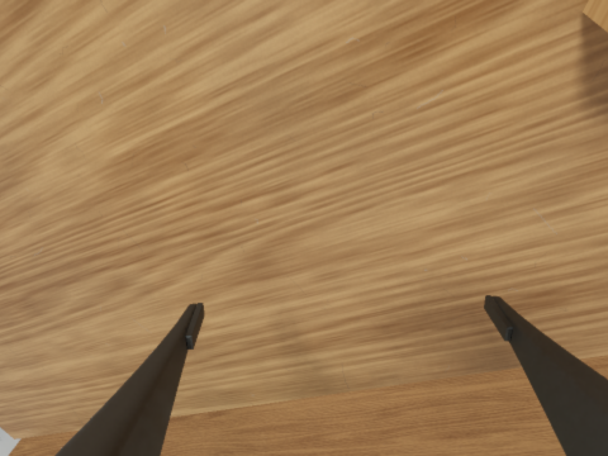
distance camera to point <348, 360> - 0.227 m.
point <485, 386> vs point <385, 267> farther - Point <485, 386>.
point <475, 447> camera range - 1.667 m.
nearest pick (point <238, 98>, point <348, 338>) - Point <238, 98>.
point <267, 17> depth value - 0.147 m.
